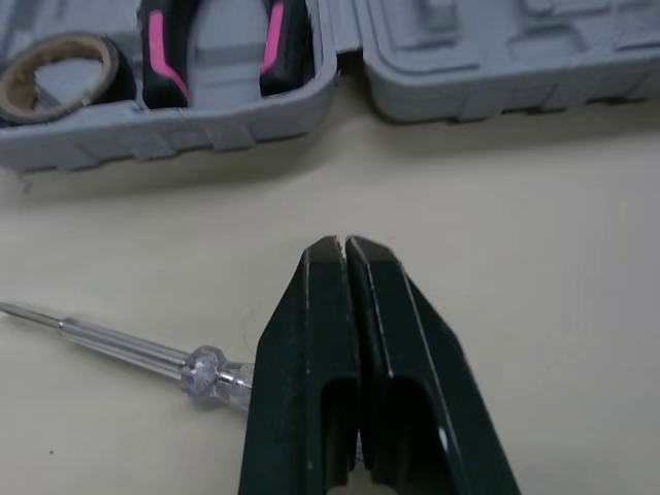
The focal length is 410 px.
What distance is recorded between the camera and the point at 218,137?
0.134 metres

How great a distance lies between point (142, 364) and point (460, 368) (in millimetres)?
88

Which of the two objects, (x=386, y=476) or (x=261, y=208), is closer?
(x=386, y=476)

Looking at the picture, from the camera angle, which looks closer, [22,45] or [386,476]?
[386,476]

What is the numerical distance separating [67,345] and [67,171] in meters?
0.067

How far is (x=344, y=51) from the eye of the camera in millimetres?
137

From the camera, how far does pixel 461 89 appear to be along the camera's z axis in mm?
128

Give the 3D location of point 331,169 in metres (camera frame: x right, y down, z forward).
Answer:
(0.000, -0.026, 0.133)

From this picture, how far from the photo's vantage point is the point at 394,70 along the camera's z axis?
0.126m

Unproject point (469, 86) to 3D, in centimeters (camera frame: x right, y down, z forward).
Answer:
(4.4, -5.1, 12.7)

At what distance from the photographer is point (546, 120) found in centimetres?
13.3

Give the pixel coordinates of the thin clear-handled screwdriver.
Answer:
[123, 343]

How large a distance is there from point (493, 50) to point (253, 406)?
0.131 metres

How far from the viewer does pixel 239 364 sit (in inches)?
4.13

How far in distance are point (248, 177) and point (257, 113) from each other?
2.1 cm

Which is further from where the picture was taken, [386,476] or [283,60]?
[283,60]

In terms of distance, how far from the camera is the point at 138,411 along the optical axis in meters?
0.106

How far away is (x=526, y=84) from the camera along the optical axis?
0.127 metres
